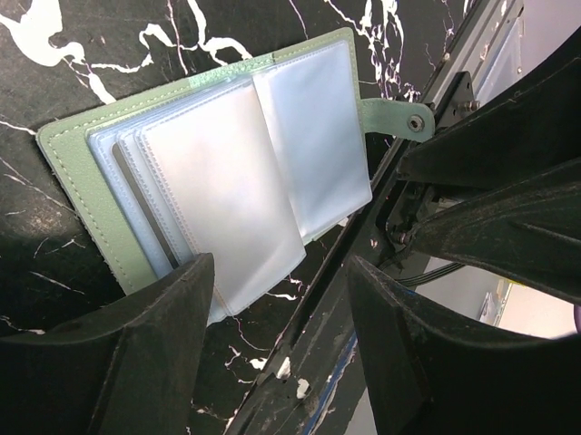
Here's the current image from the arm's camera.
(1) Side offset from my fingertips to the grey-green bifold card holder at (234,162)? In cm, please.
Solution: I'd say 1.9 centimetres to the left.
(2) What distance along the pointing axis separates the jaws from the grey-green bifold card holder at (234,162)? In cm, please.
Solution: 3.4 centimetres or so.
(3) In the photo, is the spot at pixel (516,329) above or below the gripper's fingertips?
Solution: The spot at pixel (516,329) appears below the gripper's fingertips in the photo.
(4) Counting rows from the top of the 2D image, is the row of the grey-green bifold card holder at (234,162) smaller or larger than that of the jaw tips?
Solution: The row number is smaller for the grey-green bifold card holder at (234,162).
